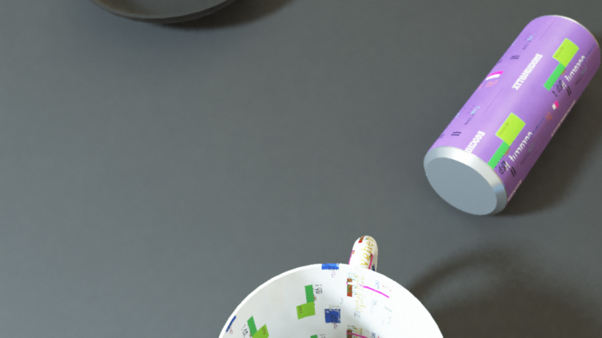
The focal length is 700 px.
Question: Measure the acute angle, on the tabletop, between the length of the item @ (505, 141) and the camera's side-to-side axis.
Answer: 53 deg

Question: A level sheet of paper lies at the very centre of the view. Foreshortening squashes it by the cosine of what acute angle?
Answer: 35 deg

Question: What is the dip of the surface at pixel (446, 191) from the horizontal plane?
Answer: 90 deg

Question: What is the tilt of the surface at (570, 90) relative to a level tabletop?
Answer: 58 deg

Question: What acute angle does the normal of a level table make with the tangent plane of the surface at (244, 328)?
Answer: 0 deg

